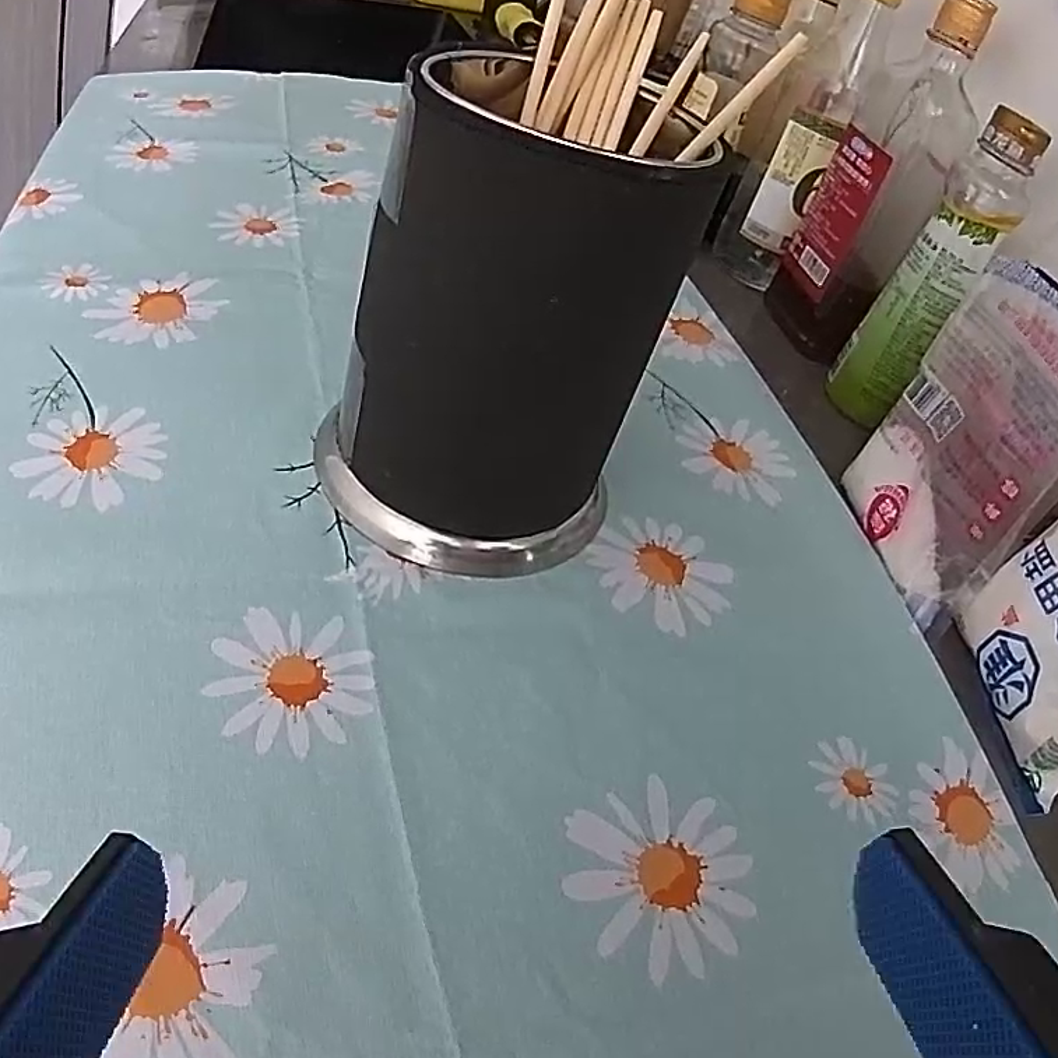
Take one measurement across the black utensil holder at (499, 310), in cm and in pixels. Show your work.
True span ≈ 10.0 cm
Opposite edges: (364, 273), (644, 375)
Span in the image = √((644 − 364)² + (375 − 273)²) = 298 px
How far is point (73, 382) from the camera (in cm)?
33.2
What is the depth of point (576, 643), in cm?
31.3
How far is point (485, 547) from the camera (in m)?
0.321
